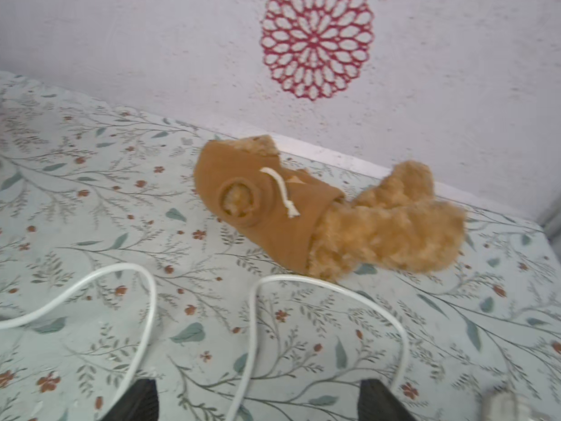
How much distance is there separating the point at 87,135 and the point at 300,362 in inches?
18.45

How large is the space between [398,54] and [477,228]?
0.896ft

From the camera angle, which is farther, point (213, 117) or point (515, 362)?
point (213, 117)

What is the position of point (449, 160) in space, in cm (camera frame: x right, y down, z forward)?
(28.2, -7.7, 53.9)

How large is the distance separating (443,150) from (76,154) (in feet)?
1.941

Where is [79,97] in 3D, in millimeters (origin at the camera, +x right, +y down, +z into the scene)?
(-392, -204, 570)

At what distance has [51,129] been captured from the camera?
482mm

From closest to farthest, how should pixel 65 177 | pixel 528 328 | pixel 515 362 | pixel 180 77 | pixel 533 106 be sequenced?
pixel 515 362, pixel 528 328, pixel 65 177, pixel 533 106, pixel 180 77

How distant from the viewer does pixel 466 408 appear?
0.293m

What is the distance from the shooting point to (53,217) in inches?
14.10

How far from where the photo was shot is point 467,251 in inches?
17.69

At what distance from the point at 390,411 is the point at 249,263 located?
0.297 meters

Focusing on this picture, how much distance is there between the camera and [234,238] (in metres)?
0.390

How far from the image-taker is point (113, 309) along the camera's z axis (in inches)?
11.53

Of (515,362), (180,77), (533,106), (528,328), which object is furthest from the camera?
(180,77)

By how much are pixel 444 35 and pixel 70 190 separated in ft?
1.797

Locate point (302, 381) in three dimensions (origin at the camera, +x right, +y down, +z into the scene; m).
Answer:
(0.020, 0.150, 0.281)

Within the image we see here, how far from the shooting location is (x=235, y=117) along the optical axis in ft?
1.894

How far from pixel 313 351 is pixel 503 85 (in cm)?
43.8

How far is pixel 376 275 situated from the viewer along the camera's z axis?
0.389 meters

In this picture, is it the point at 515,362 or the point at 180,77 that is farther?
the point at 180,77

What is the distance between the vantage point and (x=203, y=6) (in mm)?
481

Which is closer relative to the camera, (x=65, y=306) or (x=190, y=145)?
(x=65, y=306)
